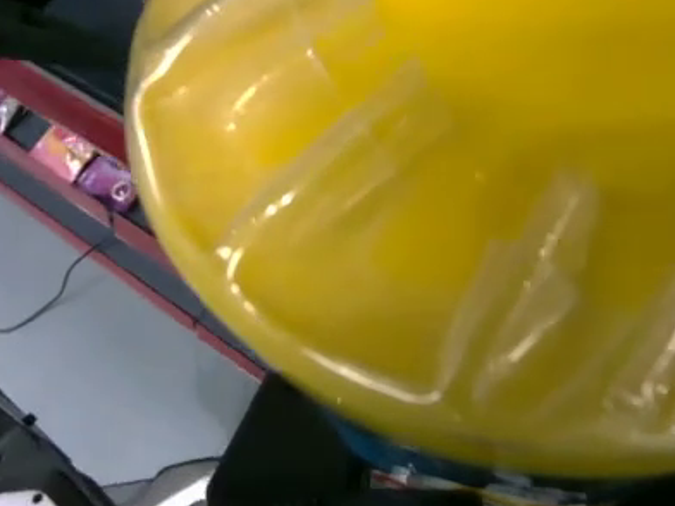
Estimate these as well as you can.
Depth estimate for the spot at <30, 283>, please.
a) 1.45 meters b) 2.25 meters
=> a)
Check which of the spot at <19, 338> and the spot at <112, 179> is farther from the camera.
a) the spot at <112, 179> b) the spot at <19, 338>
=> b)
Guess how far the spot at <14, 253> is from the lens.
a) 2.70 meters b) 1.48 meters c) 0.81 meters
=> b)
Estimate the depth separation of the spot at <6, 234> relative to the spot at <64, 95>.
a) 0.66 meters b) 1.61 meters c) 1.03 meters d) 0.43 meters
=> c)
